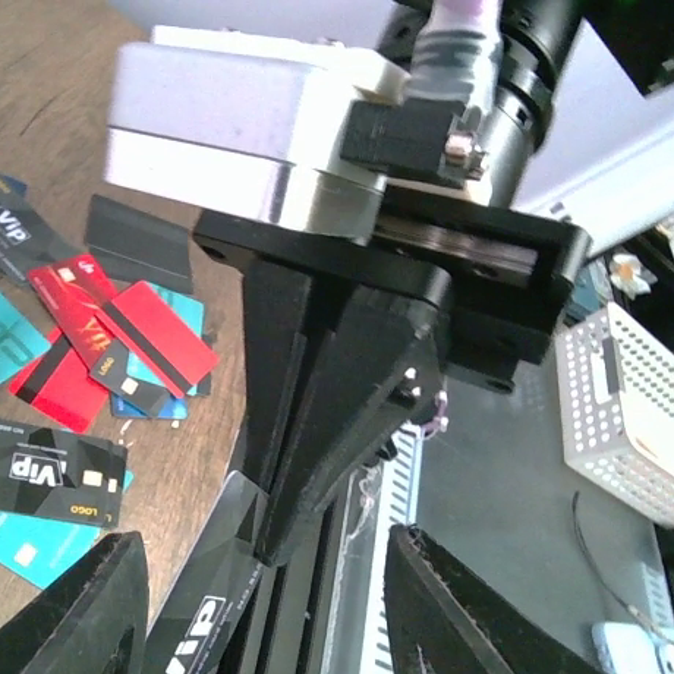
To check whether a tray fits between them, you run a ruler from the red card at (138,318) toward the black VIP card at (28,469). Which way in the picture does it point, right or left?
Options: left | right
left
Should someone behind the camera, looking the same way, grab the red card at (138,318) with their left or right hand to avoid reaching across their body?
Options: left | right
left
